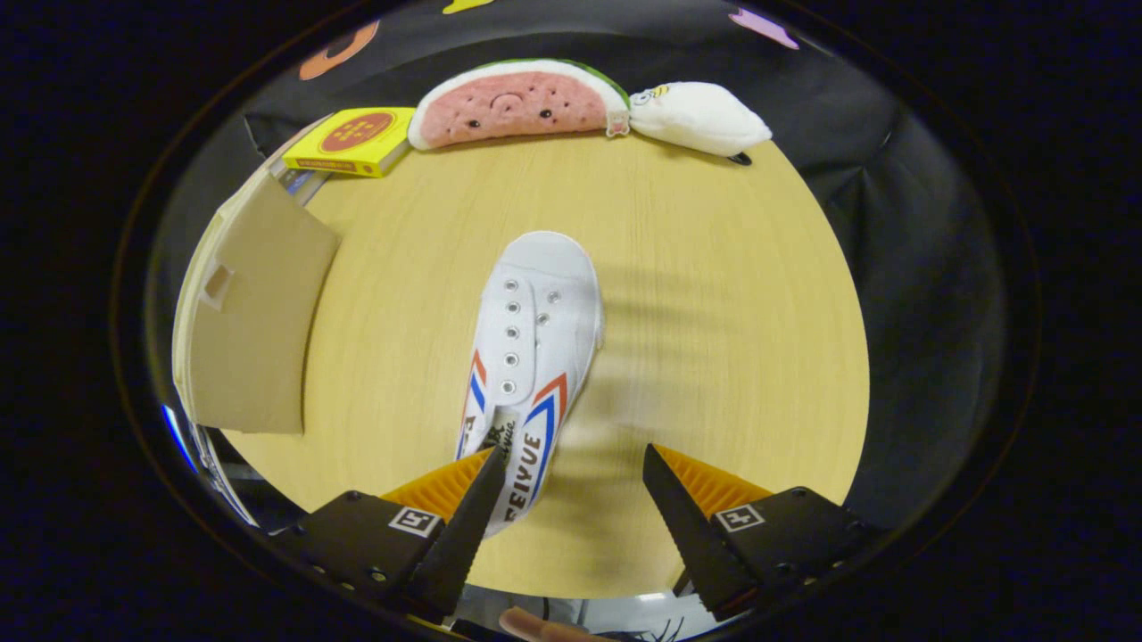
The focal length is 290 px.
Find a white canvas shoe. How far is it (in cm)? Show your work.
Position in the image: (541, 300)
Edges: (469, 376), (576, 394)
Span in pixels = sqrt((576 - 469)^2 + (394 - 376)^2) = 109 px
Real span: about 6.4 cm
Depth = focal length * real span / span in pixels = 290 * 6.4 / 109 = 17.0 cm
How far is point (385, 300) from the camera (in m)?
0.22
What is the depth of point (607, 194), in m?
0.26
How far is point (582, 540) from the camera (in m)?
0.15
